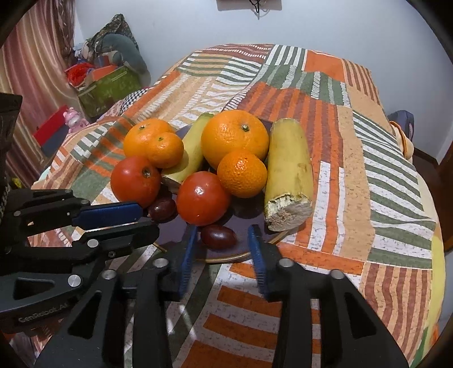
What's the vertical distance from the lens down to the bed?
13.2 cm
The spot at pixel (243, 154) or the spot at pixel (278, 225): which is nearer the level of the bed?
the spot at pixel (278, 225)
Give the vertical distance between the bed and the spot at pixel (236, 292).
0.0 cm
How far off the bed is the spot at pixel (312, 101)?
0.0 cm
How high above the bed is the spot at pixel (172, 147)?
4.6 cm
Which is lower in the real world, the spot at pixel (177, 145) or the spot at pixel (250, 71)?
the spot at pixel (250, 71)
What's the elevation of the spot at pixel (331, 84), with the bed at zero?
1.9 cm
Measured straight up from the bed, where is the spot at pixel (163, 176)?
2.2 cm
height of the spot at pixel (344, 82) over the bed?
2.4 cm
